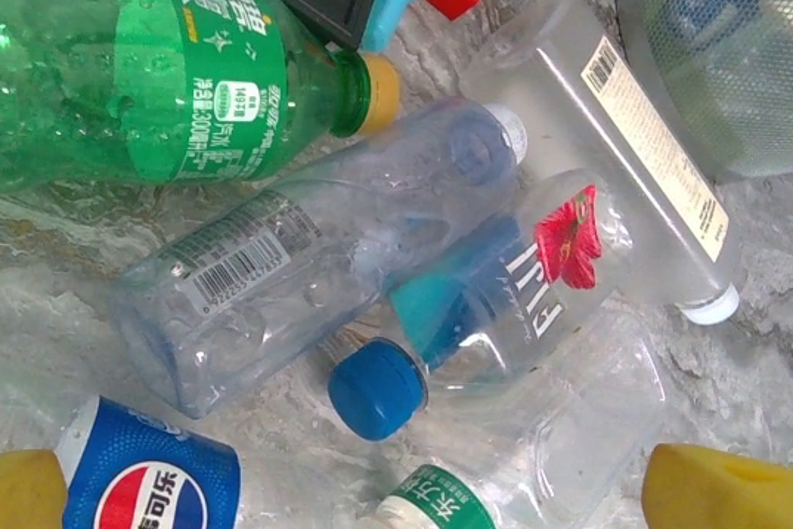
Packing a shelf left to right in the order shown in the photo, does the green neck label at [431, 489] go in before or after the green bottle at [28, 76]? after
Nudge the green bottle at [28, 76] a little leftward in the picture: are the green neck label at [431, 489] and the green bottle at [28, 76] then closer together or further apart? further apart
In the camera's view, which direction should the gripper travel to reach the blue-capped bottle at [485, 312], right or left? right
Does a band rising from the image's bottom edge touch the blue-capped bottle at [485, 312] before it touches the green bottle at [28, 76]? yes
